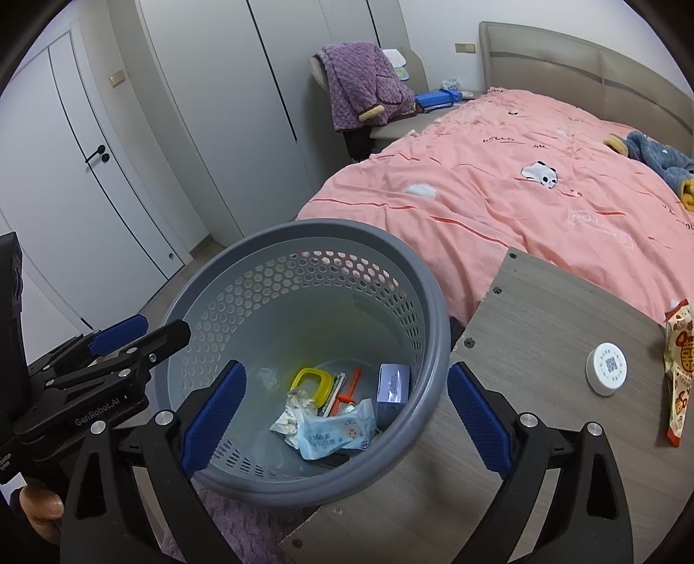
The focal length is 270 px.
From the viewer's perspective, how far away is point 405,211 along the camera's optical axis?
447 mm

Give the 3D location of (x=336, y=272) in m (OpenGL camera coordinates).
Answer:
(-0.012, 0.021, -0.308)

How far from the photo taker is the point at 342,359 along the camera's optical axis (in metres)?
0.436

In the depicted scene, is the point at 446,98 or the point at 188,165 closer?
the point at 188,165

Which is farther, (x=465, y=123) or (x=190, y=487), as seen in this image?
(x=465, y=123)

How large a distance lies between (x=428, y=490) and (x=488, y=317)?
0.432 ft

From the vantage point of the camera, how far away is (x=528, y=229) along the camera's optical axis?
1.123 ft

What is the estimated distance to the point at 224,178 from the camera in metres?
1.039

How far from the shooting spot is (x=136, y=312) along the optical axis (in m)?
1.349

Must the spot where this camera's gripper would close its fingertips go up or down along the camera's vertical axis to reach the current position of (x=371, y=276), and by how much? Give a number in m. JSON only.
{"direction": "up", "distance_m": 0.052}

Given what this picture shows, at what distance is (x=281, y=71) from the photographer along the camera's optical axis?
0.959 m

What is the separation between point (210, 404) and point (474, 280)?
1.082 ft

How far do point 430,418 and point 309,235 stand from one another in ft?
0.706

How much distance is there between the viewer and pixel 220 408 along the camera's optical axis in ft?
0.277

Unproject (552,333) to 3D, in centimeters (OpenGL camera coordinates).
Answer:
(15.7, -3.3, -15.9)

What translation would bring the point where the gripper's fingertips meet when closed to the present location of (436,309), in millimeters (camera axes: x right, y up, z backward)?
(59, 24, -45)

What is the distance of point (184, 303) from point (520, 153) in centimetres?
74.3

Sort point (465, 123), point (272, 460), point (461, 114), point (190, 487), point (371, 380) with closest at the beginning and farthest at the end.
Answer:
point (190, 487) → point (272, 460) → point (371, 380) → point (465, 123) → point (461, 114)

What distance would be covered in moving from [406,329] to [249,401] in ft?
0.785

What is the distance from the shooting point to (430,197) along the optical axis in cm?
44.5

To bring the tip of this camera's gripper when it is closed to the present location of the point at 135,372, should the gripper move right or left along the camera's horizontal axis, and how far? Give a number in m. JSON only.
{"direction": "left", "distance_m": 0.099}

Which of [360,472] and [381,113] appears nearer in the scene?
[360,472]

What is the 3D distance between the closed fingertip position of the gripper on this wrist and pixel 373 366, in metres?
0.301

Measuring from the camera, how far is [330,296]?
1.108ft

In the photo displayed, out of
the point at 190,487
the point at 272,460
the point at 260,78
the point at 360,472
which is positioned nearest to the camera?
the point at 190,487

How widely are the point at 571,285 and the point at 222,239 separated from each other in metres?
1.648

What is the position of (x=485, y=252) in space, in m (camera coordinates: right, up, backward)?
(0.192, 0.054, -0.334)
